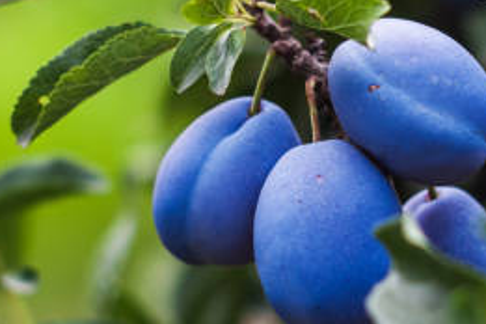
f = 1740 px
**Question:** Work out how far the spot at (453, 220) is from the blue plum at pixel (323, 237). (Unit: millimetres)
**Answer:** 31 mm

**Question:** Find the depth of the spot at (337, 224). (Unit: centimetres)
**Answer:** 37.7 cm

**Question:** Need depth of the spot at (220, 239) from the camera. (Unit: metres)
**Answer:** 0.401 m

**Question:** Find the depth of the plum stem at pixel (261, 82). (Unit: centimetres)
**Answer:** 40.8 cm

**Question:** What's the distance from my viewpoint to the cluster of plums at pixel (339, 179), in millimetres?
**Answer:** 381 mm

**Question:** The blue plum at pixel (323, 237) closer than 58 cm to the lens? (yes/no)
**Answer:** yes

